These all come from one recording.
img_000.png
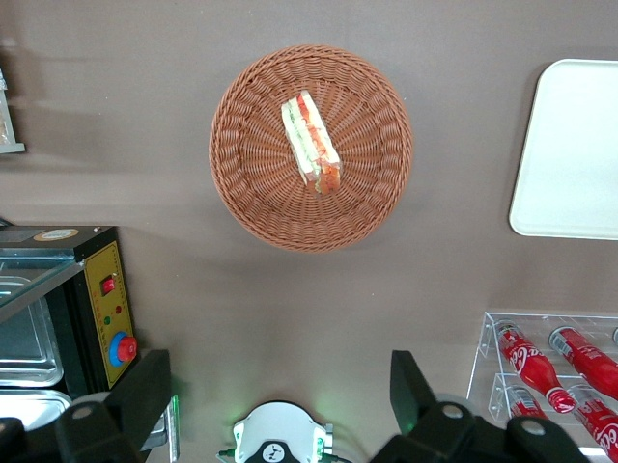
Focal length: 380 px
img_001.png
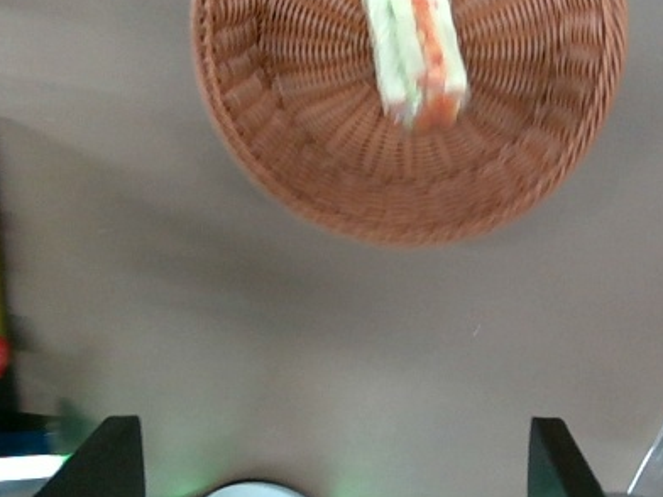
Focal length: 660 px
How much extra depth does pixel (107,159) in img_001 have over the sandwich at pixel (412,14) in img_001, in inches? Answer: approximately 7.2 inches
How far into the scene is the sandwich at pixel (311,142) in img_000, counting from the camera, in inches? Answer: approximately 19.1 inches
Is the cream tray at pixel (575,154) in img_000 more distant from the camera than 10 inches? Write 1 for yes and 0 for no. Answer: 1
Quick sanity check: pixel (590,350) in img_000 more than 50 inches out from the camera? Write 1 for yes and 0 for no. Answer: 0
